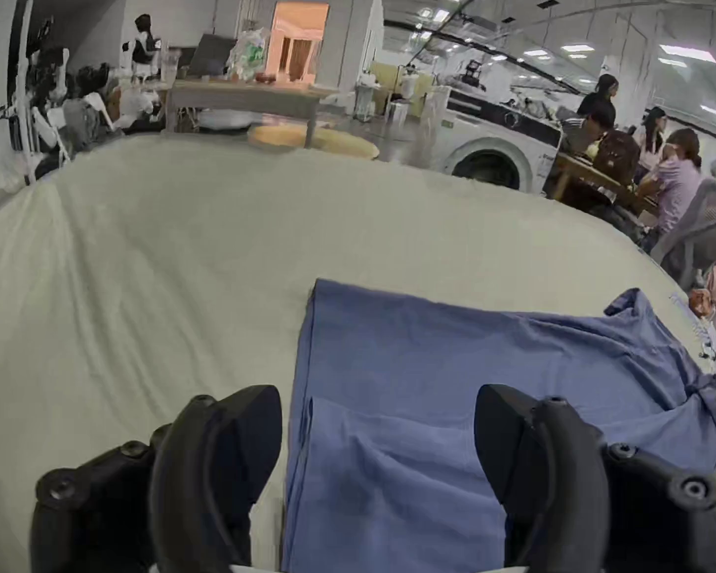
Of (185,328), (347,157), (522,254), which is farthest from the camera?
(347,157)

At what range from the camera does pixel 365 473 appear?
0.165 meters

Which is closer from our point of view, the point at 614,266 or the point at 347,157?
the point at 614,266

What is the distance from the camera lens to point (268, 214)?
411 mm

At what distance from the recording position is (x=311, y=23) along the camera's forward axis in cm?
382.7

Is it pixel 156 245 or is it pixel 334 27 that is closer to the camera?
pixel 156 245

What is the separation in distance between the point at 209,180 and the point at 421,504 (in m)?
0.588

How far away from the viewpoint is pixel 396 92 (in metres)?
5.274

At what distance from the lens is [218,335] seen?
9.08 inches

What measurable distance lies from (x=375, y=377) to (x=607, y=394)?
271mm

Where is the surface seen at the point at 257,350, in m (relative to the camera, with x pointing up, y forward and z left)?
(-0.056, 0.229, 0.086)

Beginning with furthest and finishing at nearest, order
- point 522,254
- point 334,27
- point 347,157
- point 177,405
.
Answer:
point 334,27 → point 347,157 → point 522,254 → point 177,405

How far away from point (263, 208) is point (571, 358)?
477 millimetres

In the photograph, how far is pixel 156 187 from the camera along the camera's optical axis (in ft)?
1.390

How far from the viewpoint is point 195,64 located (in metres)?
0.825

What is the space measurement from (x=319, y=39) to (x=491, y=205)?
5861mm

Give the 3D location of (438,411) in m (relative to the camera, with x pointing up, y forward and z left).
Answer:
(-0.102, 0.207, -0.063)

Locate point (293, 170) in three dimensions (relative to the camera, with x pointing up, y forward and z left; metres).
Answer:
(0.261, 0.591, 0.150)

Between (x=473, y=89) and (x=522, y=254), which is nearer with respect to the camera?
(x=522, y=254)

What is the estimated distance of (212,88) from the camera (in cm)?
70.7

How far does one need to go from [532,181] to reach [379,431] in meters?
1.334

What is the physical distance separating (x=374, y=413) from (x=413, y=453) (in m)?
0.042

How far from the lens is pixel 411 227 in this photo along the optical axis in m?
0.458
